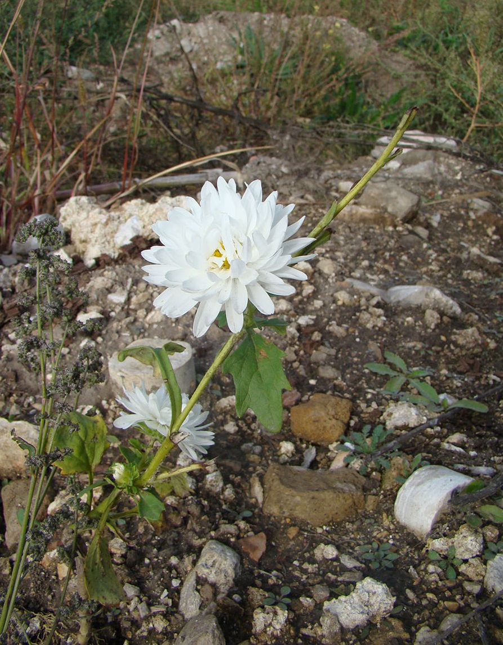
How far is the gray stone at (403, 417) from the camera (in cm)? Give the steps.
Edges: (380, 419), (423, 412)
Real span ≈ 2.8 cm
Apparent span = sqrt((423 - 380)^2 + (419 - 412)^2) = 44 px
Focal length ≈ 680 px
Depth = focal length * real span / apparent span = 680 * 2.8 / 44 = 43.3 cm
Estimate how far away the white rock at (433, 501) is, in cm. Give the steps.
Edges: (449, 468), (402, 525)
Real span ≈ 3.9 cm
Apparent span = sqrt((449 - 402)^2 + (525 - 468)^2) = 74 px
Depth = focal length * real span / apparent span = 680 * 3.9 / 74 = 35.8 cm
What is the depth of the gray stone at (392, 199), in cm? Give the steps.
Edges: (364, 189), (417, 210)
Real span ≈ 5.7 cm
Apparent span = sqrt((417 - 364)^2 + (210 - 189)^2) = 57 px
Depth = focal length * real span / apparent span = 680 * 5.7 / 57 = 68.0 cm
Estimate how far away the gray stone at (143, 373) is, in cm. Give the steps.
Edges: (108, 367), (195, 366)
Real span ≈ 5.6 cm
Apparent span = sqrt((195 - 108)^2 + (367 - 366)^2) = 87 px
Depth = focal length * real span / apparent span = 680 * 5.6 / 87 = 43.8 cm
